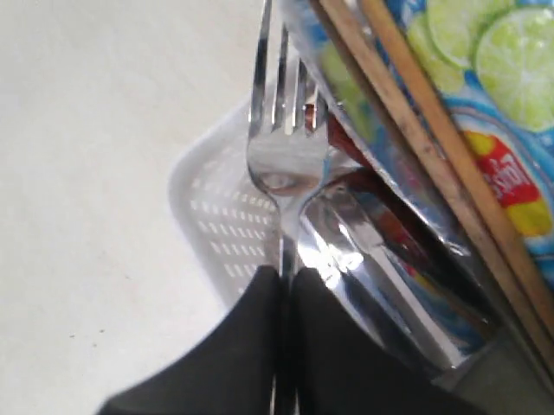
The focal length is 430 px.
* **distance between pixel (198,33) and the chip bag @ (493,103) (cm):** 21.1
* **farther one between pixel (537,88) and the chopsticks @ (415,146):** chopsticks @ (415,146)
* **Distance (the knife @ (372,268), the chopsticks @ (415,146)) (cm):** 4.7
